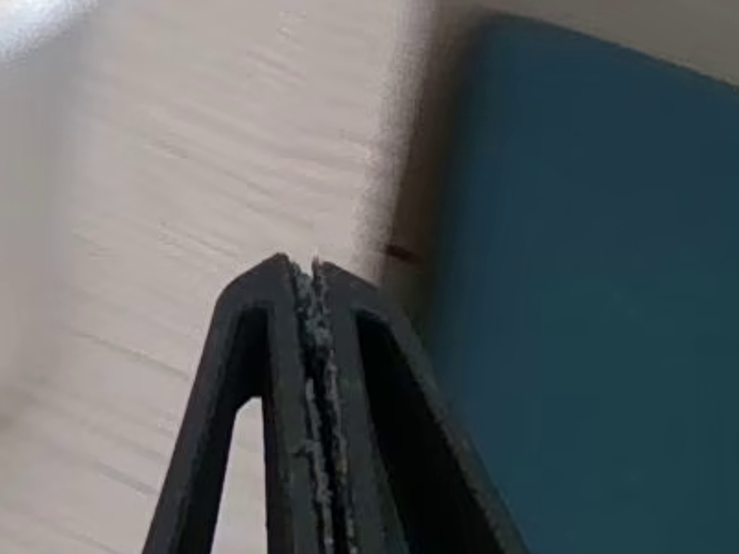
Q: Give the depth of the blue bench seat located at (668, 518) relative to the camera. Measure in cm.
A: around 100.0 cm
Q: Check if the spot at pixel (671, 354) is closer to camera than the spot at pixel (684, 72). True or false?
A: true
Q: Taking depth into account, what's the distance between the blue bench seat located at (668, 518) and the spot at pixel (688, 225)? Measure in cm.
A: around 37.0 cm
Q: Looking at this photo, what's the depth of the spot at pixel (717, 402)? Measure in cm.
A: around 110.7 cm
Q: At what distance from the camera does the spot at pixel (590, 256) appear? Measure in cm.
A: around 119.5 cm
